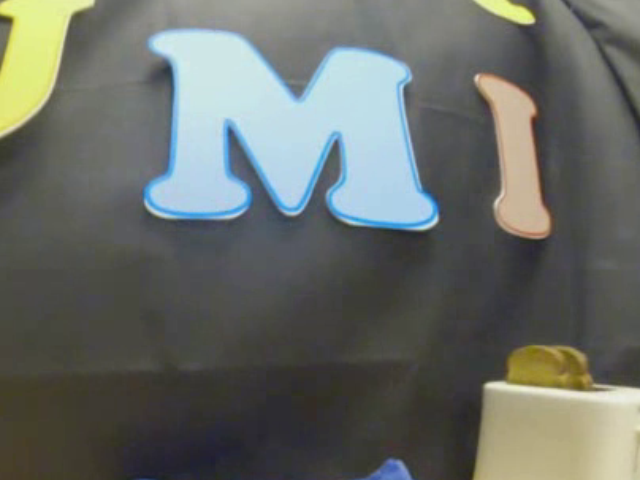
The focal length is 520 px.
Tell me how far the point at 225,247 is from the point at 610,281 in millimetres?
672

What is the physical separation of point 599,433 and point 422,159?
47.4 cm

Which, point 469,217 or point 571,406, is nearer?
point 571,406

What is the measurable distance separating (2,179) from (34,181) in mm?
42

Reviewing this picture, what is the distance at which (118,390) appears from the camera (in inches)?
20.47

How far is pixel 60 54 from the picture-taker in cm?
61.1

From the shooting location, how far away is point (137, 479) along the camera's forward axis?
506 millimetres

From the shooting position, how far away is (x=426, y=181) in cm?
72.9

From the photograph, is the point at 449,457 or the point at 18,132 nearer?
the point at 18,132

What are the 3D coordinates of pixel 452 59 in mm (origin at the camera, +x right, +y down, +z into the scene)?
(247, -373, 832)

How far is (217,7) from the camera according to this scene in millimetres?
721

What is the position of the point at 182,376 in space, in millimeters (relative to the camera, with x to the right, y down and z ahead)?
(-157, 177, 548)

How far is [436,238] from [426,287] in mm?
82

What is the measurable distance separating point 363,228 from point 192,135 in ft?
0.84

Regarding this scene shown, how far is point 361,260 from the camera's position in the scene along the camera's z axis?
0.66m

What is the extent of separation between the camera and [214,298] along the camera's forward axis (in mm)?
583

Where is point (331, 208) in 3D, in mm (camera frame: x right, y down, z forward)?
(17, -48, 663)

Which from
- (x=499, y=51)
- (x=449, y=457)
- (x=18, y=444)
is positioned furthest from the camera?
(x=499, y=51)

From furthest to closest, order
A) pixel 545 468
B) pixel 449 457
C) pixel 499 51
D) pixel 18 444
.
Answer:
pixel 499 51 > pixel 449 457 > pixel 545 468 > pixel 18 444

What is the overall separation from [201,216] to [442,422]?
17.46 inches

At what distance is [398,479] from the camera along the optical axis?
1.763ft

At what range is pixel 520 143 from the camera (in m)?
0.82

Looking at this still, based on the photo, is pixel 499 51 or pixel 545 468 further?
pixel 499 51
